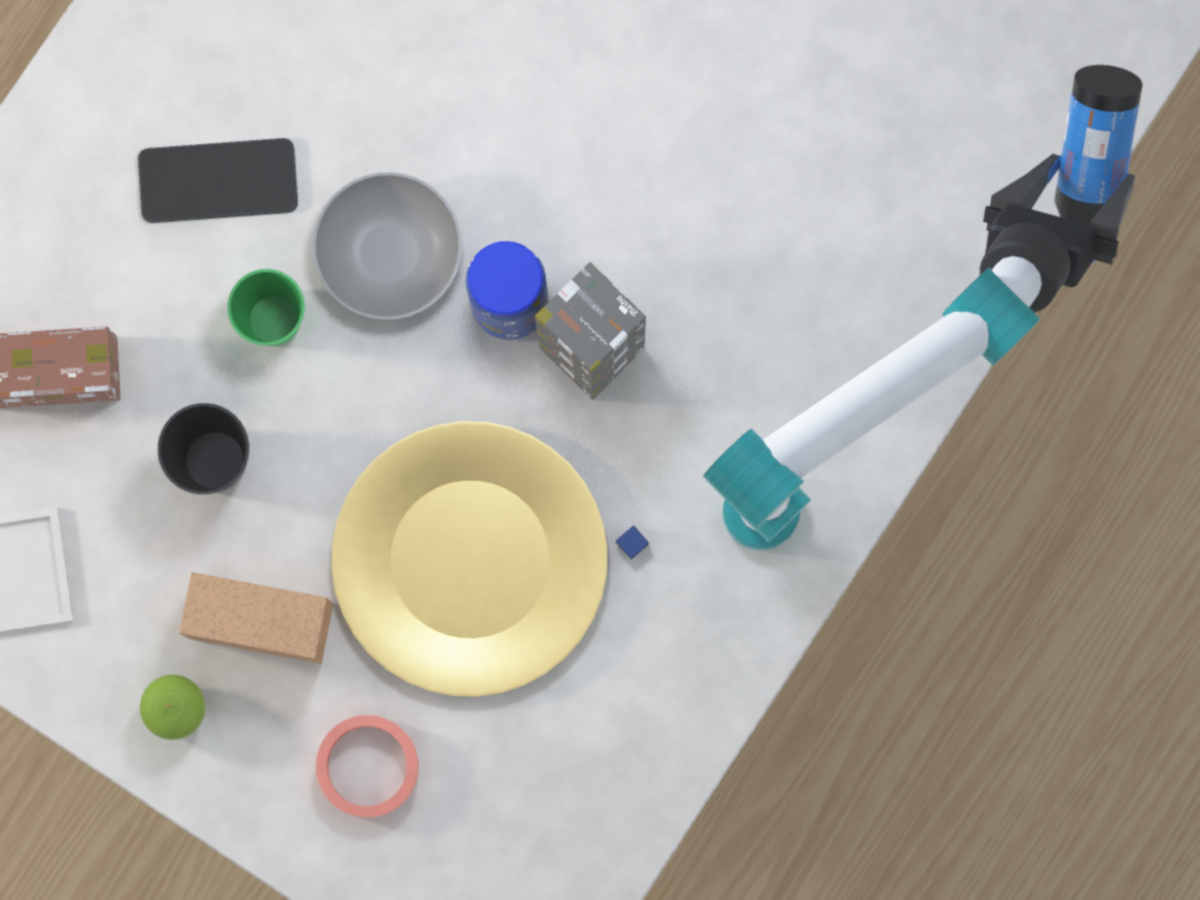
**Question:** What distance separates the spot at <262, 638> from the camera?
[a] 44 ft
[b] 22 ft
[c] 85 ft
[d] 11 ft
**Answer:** [d]

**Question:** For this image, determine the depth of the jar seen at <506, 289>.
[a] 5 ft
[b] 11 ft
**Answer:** [b]

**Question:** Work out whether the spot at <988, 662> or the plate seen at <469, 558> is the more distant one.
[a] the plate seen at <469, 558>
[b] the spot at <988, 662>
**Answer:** [b]

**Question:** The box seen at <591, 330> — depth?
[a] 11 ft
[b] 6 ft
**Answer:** [a]

